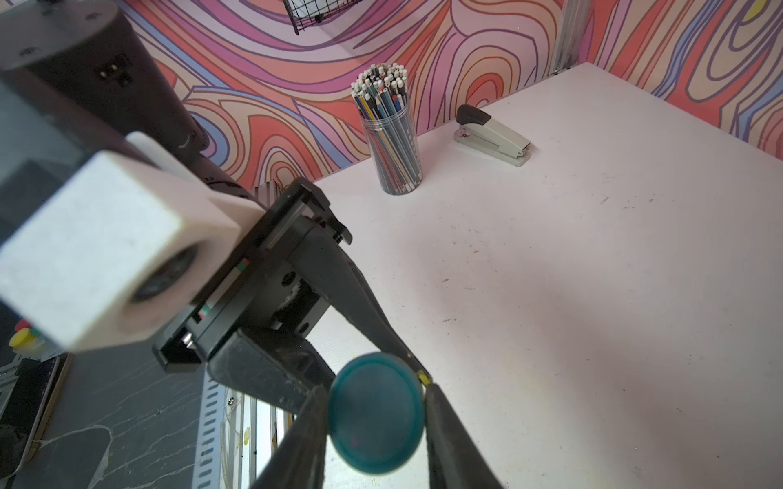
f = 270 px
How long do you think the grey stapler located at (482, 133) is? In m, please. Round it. 0.14 m
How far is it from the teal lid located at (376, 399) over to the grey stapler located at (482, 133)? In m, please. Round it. 0.51 m
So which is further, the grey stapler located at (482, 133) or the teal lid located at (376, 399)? the grey stapler
